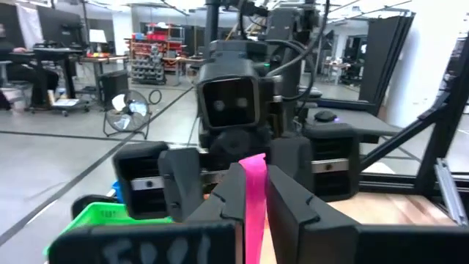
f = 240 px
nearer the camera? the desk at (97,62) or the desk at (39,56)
Looks like the desk at (39,56).
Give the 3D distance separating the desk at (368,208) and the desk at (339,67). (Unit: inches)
About 174.6 in, straight-line.
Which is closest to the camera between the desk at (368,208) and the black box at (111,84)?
The desk is nearer.
